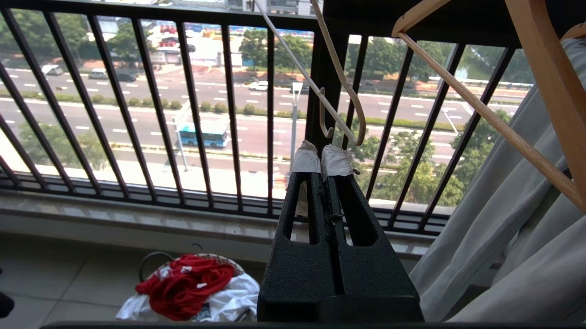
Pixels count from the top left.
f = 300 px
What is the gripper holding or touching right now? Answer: Possibly a white hanger
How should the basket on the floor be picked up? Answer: Lift it slowly and keep it level so the red and white cloth inside doesn't spill out.
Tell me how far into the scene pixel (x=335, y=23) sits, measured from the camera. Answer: 0.744 m
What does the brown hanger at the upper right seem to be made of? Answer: Wood
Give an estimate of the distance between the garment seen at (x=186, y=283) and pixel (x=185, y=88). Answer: 0.616 m
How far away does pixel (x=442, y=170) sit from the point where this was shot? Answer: 1.080 m
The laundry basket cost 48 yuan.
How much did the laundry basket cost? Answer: 48 yuan
